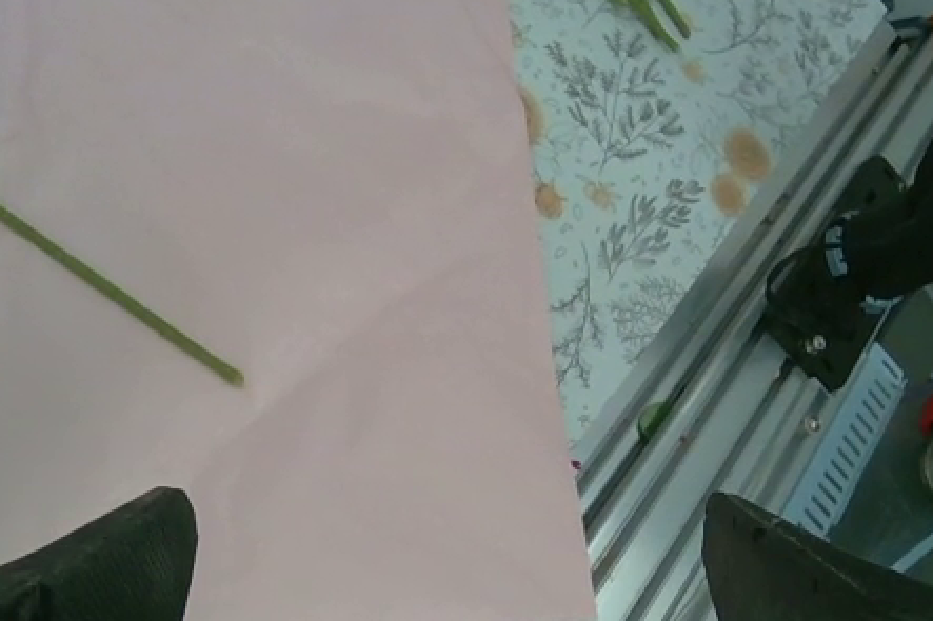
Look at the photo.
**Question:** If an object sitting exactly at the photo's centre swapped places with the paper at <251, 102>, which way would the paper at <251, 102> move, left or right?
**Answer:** right

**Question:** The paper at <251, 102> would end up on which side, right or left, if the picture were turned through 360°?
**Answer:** left

